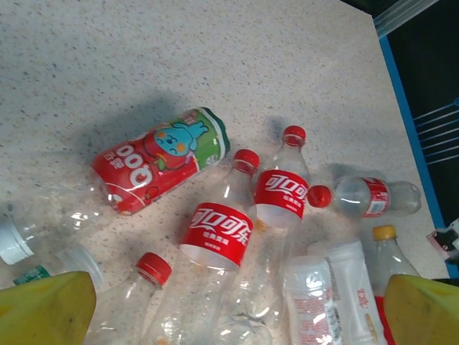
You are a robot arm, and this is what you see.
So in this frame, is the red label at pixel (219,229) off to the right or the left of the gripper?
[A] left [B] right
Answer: A
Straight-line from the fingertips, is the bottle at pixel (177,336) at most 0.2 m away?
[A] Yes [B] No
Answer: B
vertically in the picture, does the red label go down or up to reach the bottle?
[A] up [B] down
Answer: B
